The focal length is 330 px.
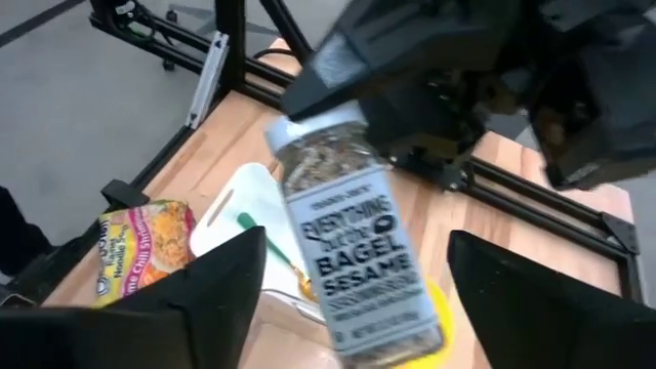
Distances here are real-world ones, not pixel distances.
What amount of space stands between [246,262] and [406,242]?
0.063 metres

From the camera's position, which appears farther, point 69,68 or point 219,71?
point 69,68

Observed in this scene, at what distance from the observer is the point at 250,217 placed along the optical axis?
46.2 centimetres

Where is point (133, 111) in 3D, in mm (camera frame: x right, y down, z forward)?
(-902, -345, 1529)

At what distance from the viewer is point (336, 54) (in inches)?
4.84

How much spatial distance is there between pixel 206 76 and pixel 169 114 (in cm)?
119.5

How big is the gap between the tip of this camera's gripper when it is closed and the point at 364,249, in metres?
0.017

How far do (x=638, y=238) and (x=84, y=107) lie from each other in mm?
1926

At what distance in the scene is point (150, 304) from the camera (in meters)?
0.059

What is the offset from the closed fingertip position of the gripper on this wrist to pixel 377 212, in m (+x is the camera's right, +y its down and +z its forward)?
(0.008, -0.008, 0.016)

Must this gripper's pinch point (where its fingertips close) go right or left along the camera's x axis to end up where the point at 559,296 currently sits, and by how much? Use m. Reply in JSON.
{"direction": "right", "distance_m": 0.034}

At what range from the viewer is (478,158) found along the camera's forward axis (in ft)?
1.962

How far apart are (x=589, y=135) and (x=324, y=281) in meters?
0.115

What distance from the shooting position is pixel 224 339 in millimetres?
75

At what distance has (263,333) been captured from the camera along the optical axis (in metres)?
0.396

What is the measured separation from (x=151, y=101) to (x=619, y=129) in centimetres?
178.3

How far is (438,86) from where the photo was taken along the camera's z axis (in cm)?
18.0

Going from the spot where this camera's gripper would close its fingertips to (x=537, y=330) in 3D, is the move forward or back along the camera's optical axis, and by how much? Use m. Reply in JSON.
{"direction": "back", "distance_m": 0.042}

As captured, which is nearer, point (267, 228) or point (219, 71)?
point (267, 228)

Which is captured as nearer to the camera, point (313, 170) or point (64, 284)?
point (313, 170)

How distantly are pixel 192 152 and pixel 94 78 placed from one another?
1.480m

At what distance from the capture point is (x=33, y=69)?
152.9 centimetres

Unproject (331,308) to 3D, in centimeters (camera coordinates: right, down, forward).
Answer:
(0.1, 4.6, 12.5)

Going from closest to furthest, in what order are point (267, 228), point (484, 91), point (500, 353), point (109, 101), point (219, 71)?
point (500, 353)
point (484, 91)
point (267, 228)
point (219, 71)
point (109, 101)

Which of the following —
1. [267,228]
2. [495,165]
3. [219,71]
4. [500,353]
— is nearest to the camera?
[500,353]

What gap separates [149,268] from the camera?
369 millimetres

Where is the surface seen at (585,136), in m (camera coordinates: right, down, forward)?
(0.099, -0.019, 0.127)
